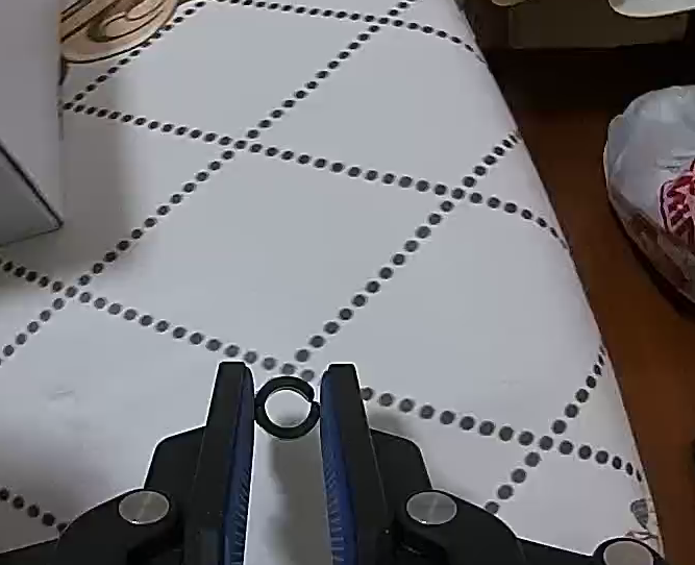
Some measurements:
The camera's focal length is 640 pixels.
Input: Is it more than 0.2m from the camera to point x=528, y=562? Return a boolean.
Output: False
